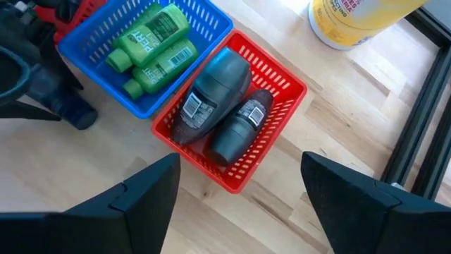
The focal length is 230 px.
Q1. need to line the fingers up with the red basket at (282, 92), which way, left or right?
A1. Right

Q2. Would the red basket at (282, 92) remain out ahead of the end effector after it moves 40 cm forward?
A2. No

